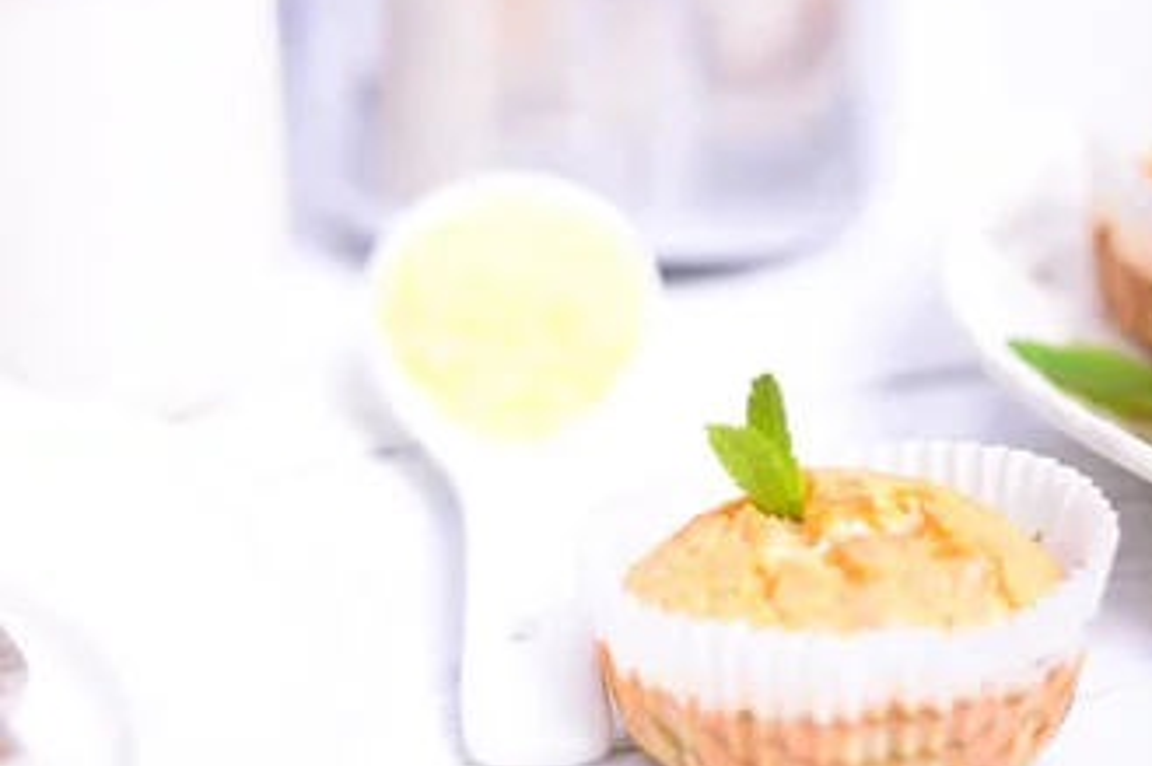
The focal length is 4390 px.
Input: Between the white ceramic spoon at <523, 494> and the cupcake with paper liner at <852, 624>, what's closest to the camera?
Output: the cupcake with paper liner
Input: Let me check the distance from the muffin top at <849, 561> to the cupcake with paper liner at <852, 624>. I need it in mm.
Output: 13 millimeters
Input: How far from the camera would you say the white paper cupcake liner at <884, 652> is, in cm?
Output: 58.0 centimeters
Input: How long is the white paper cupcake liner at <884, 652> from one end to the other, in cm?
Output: 6.8 centimeters
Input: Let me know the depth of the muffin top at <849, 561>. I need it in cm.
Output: 59.7 centimeters
